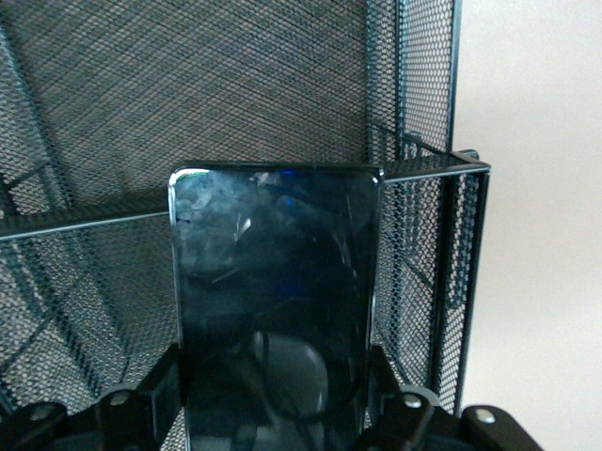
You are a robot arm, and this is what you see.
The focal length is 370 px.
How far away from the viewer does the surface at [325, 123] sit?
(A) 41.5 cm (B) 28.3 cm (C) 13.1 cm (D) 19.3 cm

B

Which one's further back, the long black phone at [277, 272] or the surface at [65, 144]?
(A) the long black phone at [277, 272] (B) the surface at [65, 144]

B

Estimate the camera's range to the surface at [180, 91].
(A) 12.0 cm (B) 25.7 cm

B

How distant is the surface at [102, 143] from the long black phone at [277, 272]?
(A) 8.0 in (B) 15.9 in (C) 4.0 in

A

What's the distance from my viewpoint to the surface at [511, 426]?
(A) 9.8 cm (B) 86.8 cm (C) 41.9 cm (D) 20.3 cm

A

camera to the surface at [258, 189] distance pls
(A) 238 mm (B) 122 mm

B

